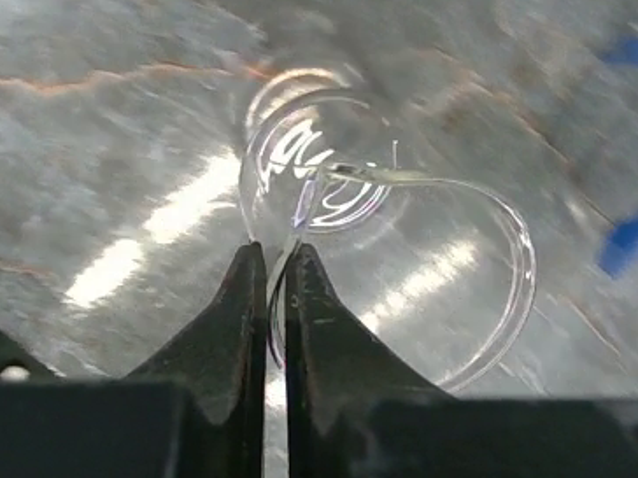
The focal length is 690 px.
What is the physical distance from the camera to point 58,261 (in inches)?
8.53

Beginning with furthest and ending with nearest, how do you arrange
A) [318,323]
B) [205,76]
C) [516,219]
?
[516,219]
[205,76]
[318,323]

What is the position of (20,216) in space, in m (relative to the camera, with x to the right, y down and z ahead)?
(-0.092, -0.007, 0.207)

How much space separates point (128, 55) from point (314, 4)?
0.181ft

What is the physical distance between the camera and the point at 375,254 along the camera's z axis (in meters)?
0.238

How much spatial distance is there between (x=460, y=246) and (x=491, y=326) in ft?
0.129

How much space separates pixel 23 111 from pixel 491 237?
158mm

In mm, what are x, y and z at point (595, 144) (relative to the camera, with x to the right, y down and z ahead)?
(93, -32, 234)

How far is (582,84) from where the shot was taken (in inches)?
8.74

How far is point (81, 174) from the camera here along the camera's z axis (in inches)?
8.04

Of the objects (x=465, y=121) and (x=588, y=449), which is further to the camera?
(x=465, y=121)

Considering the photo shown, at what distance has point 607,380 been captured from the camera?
29.0 centimetres

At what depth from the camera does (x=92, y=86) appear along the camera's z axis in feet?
0.629

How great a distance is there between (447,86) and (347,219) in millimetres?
54

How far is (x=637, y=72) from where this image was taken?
0.224m

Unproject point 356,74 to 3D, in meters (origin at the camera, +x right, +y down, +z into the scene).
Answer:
(0.011, -0.050, 0.205)

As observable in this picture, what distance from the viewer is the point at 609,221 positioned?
0.822 ft

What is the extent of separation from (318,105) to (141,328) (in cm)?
9.7

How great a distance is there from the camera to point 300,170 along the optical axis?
21.7 cm

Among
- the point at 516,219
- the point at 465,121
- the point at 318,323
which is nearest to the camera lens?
the point at 318,323

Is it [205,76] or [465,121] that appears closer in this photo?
[205,76]

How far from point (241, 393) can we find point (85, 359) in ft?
0.584

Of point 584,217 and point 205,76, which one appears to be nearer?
point 205,76
